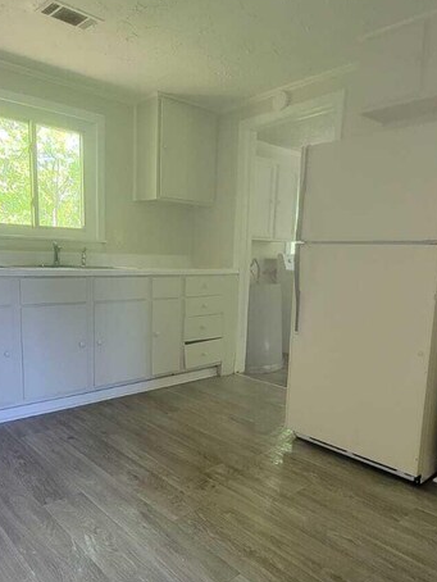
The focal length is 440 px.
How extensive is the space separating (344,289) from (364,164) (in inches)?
24.4

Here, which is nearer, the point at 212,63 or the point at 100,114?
the point at 212,63

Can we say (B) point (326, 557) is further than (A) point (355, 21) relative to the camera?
No

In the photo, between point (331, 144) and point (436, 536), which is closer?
point (436, 536)

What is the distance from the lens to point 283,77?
11.3 ft

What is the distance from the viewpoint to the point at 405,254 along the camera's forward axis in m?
2.12

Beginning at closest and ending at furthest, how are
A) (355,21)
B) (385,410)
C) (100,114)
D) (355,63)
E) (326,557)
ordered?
(326,557)
(385,410)
(355,21)
(355,63)
(100,114)

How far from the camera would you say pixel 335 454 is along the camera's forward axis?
96.3 inches

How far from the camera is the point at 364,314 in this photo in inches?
89.5

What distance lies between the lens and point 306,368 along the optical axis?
2518mm

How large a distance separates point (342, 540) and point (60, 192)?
10.5 ft

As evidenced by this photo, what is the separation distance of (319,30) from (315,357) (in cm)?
190

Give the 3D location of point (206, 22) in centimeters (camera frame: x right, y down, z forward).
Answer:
(-7, -151, 265)

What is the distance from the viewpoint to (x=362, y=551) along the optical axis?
160 centimetres

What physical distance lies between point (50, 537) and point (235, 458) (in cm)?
104

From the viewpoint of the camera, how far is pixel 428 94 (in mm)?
2561

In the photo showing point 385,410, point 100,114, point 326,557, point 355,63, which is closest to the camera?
point 326,557

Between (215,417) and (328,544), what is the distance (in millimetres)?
1418

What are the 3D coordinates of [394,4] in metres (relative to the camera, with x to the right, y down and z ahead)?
(0.91, -1.47, 2.45)

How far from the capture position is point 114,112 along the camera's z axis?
394 cm

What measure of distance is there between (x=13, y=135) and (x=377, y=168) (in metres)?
2.67

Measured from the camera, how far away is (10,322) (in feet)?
9.07

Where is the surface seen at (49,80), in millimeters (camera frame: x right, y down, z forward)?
(-1296, -1588, 3495)
